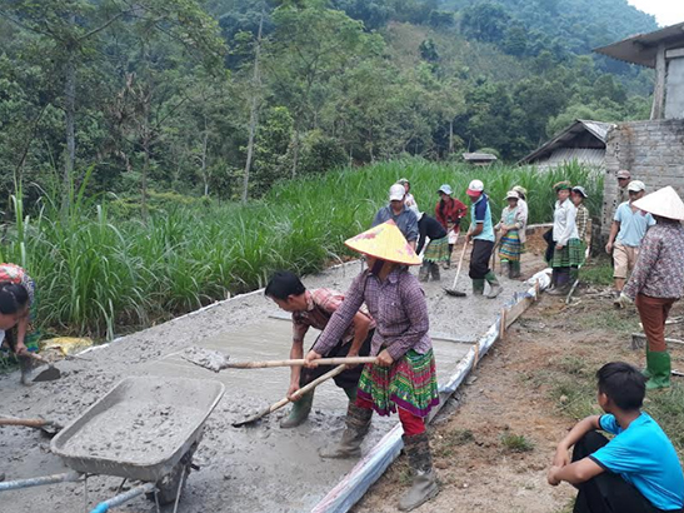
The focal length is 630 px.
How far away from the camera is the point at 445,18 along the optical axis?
71.7m

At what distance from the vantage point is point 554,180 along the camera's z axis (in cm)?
1407

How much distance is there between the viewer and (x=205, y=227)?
8713 mm

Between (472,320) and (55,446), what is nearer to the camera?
(55,446)

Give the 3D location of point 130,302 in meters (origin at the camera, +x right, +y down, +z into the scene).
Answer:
(-2.19, 0.47, 6.48)

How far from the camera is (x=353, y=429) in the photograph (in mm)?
3858

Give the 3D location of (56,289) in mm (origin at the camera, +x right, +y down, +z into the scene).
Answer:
(-2785, 323, 6102)

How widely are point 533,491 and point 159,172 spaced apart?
1988 centimetres

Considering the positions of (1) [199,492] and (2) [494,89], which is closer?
(1) [199,492]

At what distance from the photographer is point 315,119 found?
19.1 metres

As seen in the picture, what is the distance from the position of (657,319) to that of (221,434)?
338cm

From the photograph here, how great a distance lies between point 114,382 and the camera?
4.94m

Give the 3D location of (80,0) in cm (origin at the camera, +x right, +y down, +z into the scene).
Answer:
(-507, -496, 1211)

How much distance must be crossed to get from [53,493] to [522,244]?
704 cm

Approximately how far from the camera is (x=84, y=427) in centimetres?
317

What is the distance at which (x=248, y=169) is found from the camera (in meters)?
16.5

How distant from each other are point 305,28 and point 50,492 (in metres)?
15.1

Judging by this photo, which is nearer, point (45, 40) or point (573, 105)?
point (45, 40)

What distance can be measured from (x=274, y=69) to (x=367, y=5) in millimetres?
49109

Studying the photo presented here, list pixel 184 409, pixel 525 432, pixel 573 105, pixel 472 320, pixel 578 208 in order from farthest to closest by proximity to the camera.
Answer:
pixel 573 105 > pixel 578 208 > pixel 472 320 > pixel 525 432 > pixel 184 409

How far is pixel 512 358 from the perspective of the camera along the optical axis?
239 inches

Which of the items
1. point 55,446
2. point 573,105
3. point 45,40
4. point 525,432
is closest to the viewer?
point 55,446

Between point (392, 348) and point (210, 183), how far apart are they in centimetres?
1835
